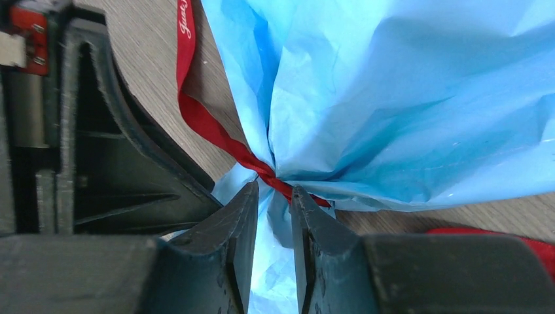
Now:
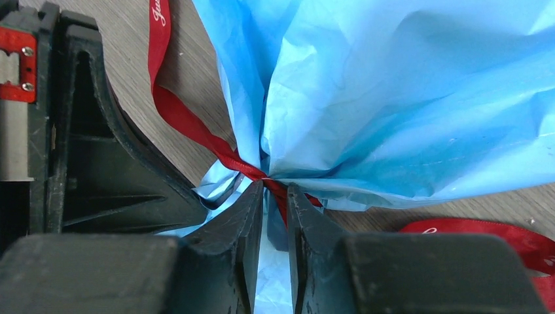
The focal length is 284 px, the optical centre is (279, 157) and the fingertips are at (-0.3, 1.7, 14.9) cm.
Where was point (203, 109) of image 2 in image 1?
[225, 114]
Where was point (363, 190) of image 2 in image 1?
[361, 193]
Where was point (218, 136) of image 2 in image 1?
[236, 139]
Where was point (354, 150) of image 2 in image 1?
[357, 153]
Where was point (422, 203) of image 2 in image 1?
[420, 208]
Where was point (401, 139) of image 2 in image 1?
[406, 142]
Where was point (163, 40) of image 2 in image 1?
[189, 50]
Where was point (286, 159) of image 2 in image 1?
[290, 161]
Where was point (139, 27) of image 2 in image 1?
[169, 39]
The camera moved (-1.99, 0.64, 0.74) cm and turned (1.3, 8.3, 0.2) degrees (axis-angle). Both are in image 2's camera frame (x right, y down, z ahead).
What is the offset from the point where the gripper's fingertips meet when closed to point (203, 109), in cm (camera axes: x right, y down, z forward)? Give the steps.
In image 1: (225, 114)
Lens distortion: small
Corrected for the turn = (225, 114) rotated by (-1.3, -8.3, -0.2) degrees = (181, 119)
Shift in x = 181 − 203 = -22 px
Pixels from centre = 181 − 279 = -98 px
Depth = (focal length × move right − pixels from centre × move ahead) ÷ shift = (284 × (-1.99) − (-98) × 0.74) ÷ (-22) = (-565.16 − (-72.52)) ÷ (-22) = -492.64 ÷ (-22) = 22.4 cm
Right of the camera = (x − centre x) × depth ÷ focal length = (203 − 279) × 22.4 ÷ 284 = -6.0 cm
Down from the camera = (y − centre y) × depth ÷ focal length = (109 − 157) × 22.4 ÷ 284 = -3.8 cm
From the fingertips = (right, down, depth) − fingertips = (-6.0, -3.8, 22.4) − (-0.3, 1.7, 14.9) = (-5.7, -5.5, 7.5) cm
Is that point where the fingertips would close? no
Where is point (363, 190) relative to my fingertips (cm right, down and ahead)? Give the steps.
In image 1: (361, 193)
Lens distortion: small
Corrected for the turn = (361, 193) rotated by (-1.3, -8.3, -0.2) degrees = (318, 198)
Shift in x = 318 − 363 = -45 px
Pixels from centre = 318 − 279 = 39 px
Depth = (focal length × move right − pixels from centre × move ahead) ÷ shift = (284 × (-1.99) − 39 × 0.74) ÷ (-45) = (-565.16 − 28.86) ÷ (-45) = -594.02 ÷ (-45) = 13.2 cm
Right of the camera = (x − centre x) × depth ÷ focal length = (363 − 279) × 13.2 ÷ 284 = 3.9 cm
Down from the camera = (y − centre y) × depth ÷ focal length = (190 − 157) × 13.2 ÷ 284 = 1.5 cm
From the fingertips = (right, down, depth) − fingertips = (3.9, 1.5, 13.2) − (-0.3, 1.7, 14.9) = (4.2, -0.2, -1.7) cm
Is that point where the fingertips would close? maybe
